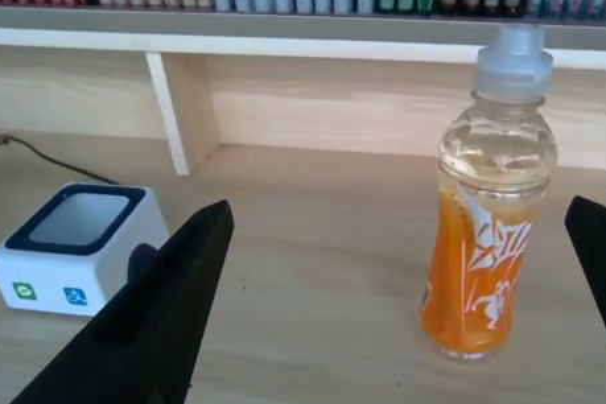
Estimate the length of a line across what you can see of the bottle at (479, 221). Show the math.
Physical span ~ 22.1 cm
Edges: (443, 354), (533, 26)
Span in pixels = sqrt((533 - 443)**2 + (354 - 26)**2) = 340 px
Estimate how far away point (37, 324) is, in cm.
35.6
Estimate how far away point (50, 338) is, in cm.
34.4
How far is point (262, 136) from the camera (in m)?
0.631
